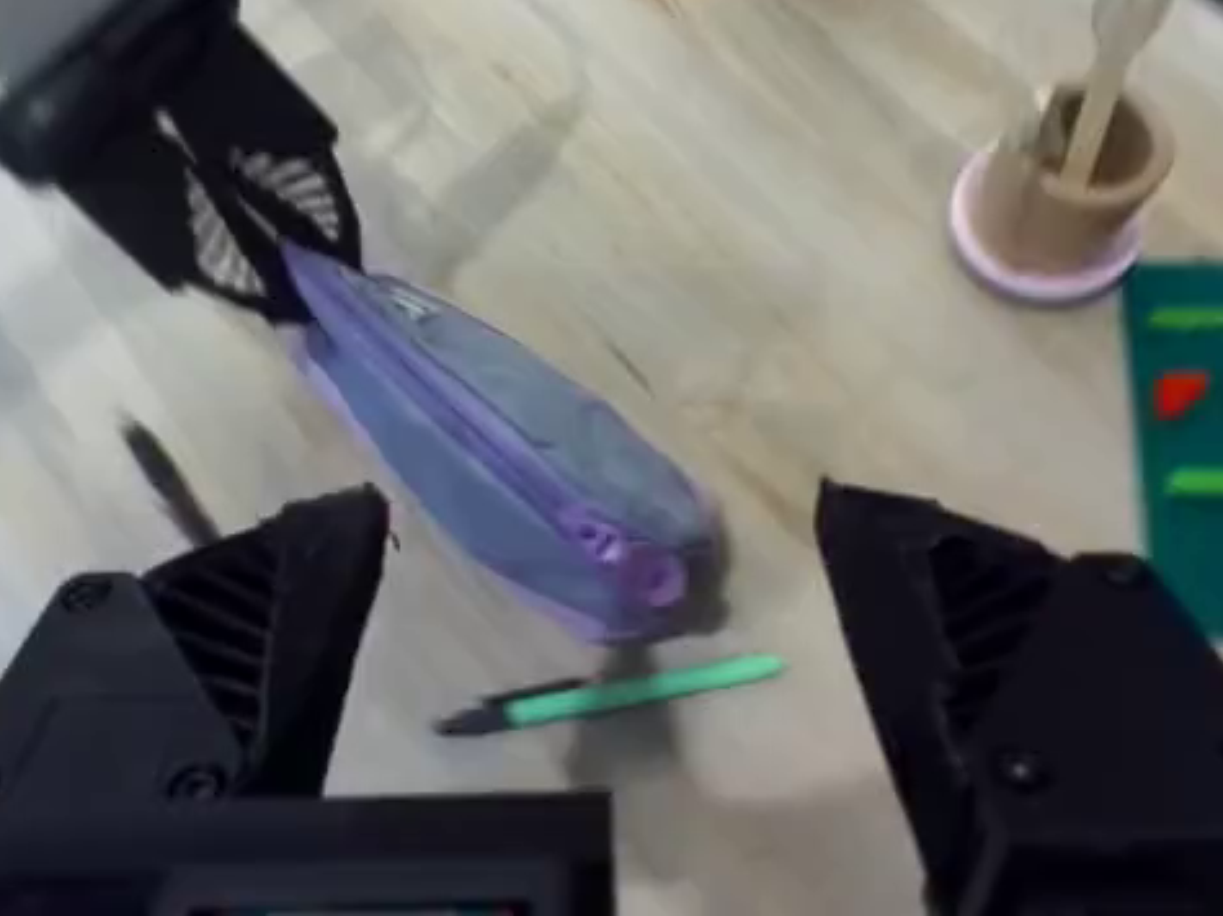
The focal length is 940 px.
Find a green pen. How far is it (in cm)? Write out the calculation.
Position in the image: (571, 697)
Edge pixels: (436, 724), (780, 659)
Apparent size = √((780 − 436)² + (724 − 659)²) = 350 px
Actual size ≈ 14.6 cm
Distance from the camera = focal length × actual size / apparent size = 940 × 14.6 / 350 = 39.2 cm
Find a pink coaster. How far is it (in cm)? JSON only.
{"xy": [1035, 287], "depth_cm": 39.3}
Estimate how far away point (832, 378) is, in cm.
41.3
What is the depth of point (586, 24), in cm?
48.8
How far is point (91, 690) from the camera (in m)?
0.120
